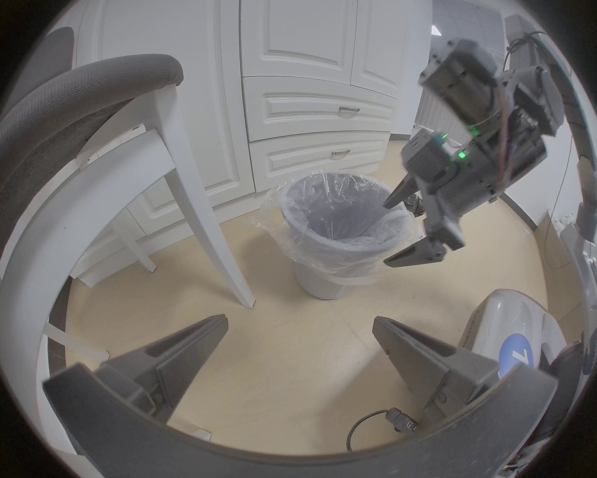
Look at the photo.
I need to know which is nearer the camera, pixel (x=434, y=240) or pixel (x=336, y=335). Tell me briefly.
It's pixel (x=434, y=240).
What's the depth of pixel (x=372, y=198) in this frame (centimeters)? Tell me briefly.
The depth is 32.0cm.
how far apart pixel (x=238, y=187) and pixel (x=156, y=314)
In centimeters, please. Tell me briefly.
They're about 45.9cm apart.
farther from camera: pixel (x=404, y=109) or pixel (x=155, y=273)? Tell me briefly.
pixel (x=404, y=109)
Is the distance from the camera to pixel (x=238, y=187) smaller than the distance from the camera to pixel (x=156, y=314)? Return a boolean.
false
